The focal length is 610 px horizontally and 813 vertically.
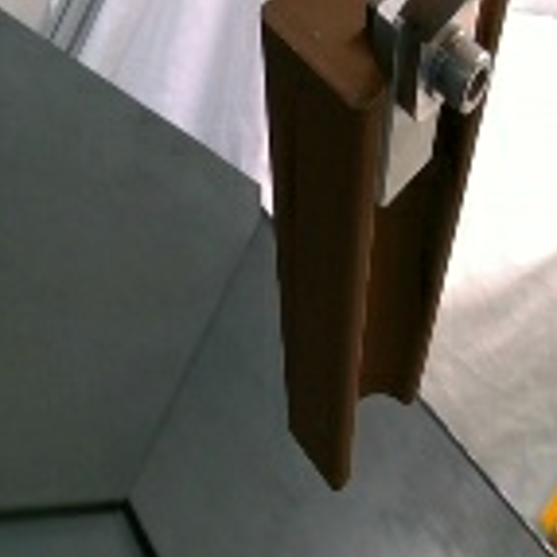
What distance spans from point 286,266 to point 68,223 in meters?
0.245

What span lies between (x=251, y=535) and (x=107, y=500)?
0.092 m

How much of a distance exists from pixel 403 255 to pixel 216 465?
26.7 centimetres

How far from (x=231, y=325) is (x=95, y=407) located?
0.127m

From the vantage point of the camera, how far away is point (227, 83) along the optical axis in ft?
2.383

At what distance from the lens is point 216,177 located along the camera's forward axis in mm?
501

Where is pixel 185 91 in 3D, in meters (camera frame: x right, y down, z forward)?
(-0.116, -0.176, 0.765)

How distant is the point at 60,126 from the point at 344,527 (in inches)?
10.23

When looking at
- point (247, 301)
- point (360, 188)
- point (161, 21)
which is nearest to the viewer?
point (360, 188)

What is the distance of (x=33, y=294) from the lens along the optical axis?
1.162ft

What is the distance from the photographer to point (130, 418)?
410 mm

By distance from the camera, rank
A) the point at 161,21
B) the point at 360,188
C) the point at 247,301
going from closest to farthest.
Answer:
the point at 360,188 → the point at 247,301 → the point at 161,21

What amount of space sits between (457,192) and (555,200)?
1.243ft

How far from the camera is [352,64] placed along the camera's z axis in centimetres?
11.5

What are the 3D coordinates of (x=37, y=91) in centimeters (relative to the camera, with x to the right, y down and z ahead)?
(-14.1, -8.3, 36.4)

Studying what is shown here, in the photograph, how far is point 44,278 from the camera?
0.361 m

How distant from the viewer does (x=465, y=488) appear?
41.5 cm

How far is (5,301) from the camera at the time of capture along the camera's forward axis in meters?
0.340

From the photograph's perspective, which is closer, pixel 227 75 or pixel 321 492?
pixel 321 492

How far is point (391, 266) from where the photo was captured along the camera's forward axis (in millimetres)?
185

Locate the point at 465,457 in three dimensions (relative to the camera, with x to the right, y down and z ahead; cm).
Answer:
(13.3, 9.5, 42.8)

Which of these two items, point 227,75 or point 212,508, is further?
point 227,75

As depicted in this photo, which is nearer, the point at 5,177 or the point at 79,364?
the point at 5,177
